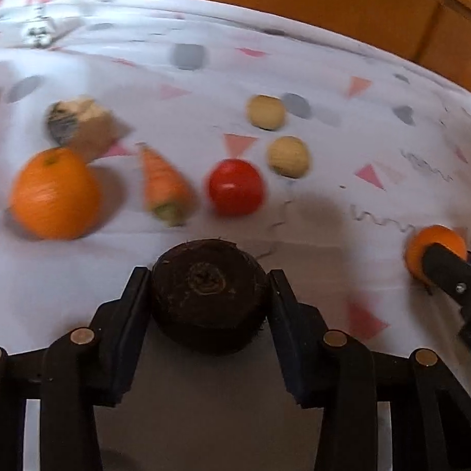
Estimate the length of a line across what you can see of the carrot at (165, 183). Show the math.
True size ≈ 2.0 cm
Edges: (144, 186), (186, 181)
Size in pixels = √((186 − 144)² + (186 − 181)²) = 42 px
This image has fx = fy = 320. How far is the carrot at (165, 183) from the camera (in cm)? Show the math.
Depth = focal length × true size ÷ size in pixels = 320 × 2.0 ÷ 42 = 15.2 cm
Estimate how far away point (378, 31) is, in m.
0.38
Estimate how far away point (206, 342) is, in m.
0.10
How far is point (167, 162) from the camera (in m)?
0.17
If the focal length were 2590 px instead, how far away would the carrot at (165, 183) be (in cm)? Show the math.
Depth = focal length × true size ÷ size in pixels = 2590 × 2.0 ÷ 42 = 123.3 cm
